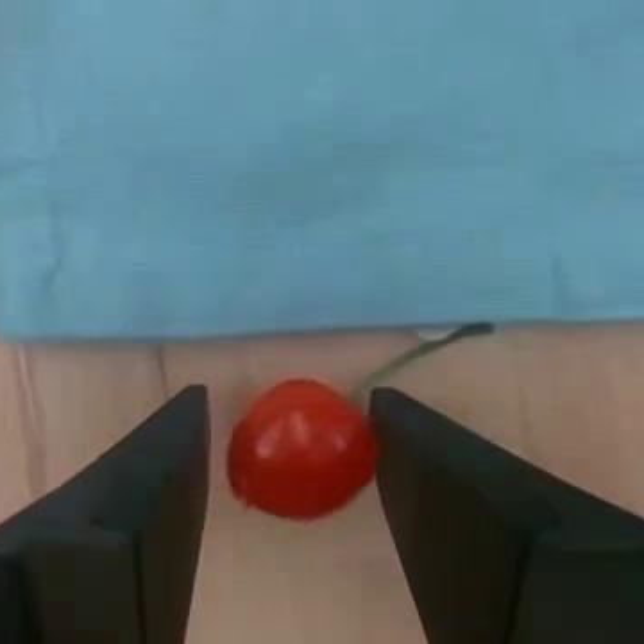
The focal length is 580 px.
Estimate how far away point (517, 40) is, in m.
0.104
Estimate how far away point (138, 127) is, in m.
0.111
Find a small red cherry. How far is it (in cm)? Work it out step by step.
Location: (299, 446)
Opposite edges: (259, 509), (346, 397)
Apparent span = √((346 − 259)² + (509 − 397)²) = 142 px
True span ≈ 2.5 cm
Depth = focal length × true span / apparent span = 580 × 2.5 / 142 = 10.2 cm
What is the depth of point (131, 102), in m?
0.111
